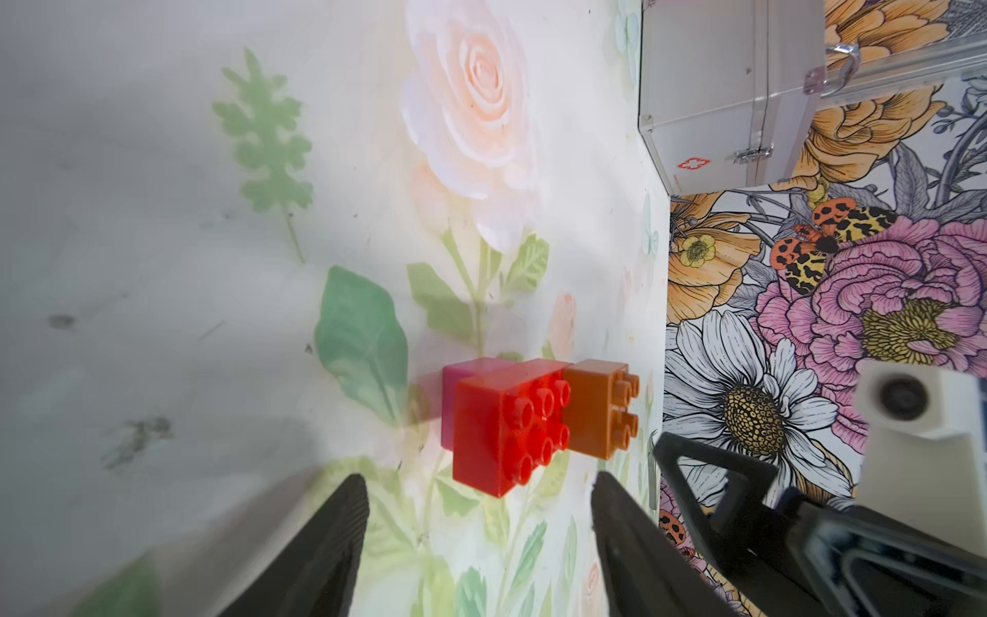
How much do the fingers need to go left or right to get in line with the long red brick at pixel (507, 427), in cm? 0.7 centimeters to the right
How far does the TCP still need to travel forward to reach the level of the long red brick at pixel (507, 427), in cm? 1.7 centimeters
